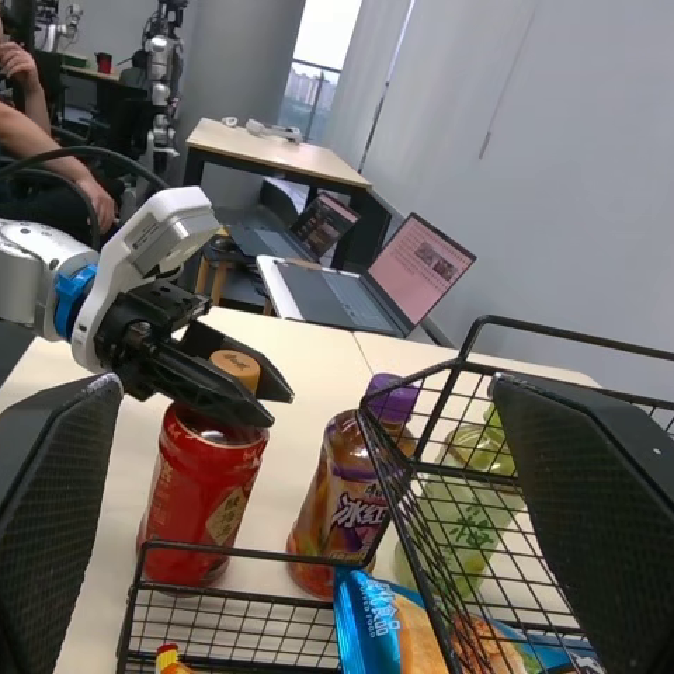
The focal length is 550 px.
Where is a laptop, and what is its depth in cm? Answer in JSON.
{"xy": [385, 301], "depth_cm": 118.8}
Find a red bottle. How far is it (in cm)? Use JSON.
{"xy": [207, 464], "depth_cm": 27.2}
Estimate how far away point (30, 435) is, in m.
0.070
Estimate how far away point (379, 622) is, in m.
0.238
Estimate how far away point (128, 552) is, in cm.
33.6
